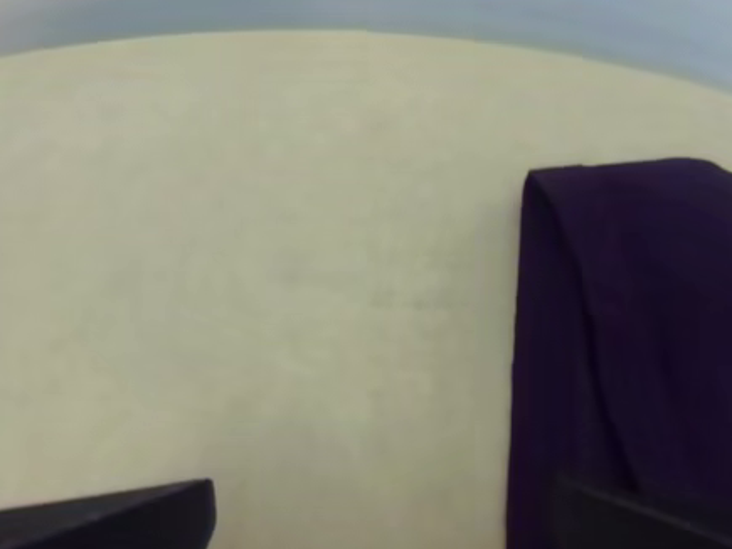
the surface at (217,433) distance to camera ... 6.1 inches.
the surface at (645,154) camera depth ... 8.9 inches.
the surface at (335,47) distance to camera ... 9.9 inches.
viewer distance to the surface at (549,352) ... 6.6 inches.
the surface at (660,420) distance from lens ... 6.1 inches.
